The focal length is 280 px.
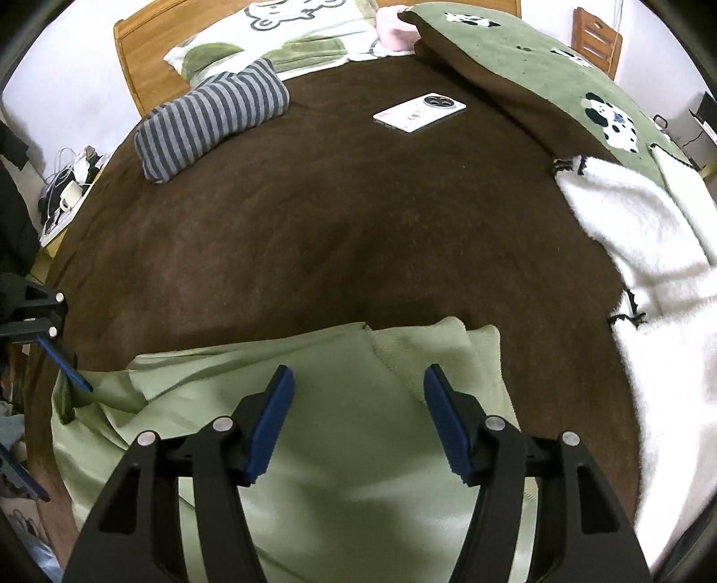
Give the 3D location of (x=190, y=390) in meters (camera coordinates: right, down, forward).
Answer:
(-0.096, 0.053, 0.131)

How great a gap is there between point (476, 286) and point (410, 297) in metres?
0.06

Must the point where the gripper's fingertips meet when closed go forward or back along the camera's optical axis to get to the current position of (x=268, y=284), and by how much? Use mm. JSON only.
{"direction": "forward", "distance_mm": 111}

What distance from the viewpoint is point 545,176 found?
279mm

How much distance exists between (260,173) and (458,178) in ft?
0.81

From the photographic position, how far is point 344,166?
306 millimetres

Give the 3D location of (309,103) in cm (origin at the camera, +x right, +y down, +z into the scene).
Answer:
(-8.8, -36.2, 41.4)

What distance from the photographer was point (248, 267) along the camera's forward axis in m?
0.25

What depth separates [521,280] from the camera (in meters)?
0.22

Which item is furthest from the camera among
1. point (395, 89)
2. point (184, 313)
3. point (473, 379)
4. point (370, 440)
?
point (395, 89)

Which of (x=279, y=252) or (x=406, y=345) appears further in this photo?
(x=279, y=252)

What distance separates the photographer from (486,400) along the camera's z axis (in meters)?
0.14

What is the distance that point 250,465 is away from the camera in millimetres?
61

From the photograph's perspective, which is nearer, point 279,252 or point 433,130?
point 279,252

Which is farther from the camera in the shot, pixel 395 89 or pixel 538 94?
pixel 395 89

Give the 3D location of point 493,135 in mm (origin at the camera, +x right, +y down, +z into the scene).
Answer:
(202, -243, 324)

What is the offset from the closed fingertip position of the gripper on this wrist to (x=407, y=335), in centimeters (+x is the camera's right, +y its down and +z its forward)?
(2.6, -1.7, 1.8)

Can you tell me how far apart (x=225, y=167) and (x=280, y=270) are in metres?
0.23

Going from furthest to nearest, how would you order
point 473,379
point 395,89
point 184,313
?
point 395,89 > point 184,313 > point 473,379

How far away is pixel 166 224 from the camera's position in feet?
0.97

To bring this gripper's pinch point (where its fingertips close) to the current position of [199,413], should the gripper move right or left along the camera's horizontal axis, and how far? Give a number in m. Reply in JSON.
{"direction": "left", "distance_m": 0.087}

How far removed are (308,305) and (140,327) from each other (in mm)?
195

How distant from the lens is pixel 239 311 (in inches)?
9.06

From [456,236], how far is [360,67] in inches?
23.15

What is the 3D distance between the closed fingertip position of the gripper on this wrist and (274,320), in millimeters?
119

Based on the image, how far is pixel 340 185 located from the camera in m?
0.29

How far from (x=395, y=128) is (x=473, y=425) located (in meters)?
0.39
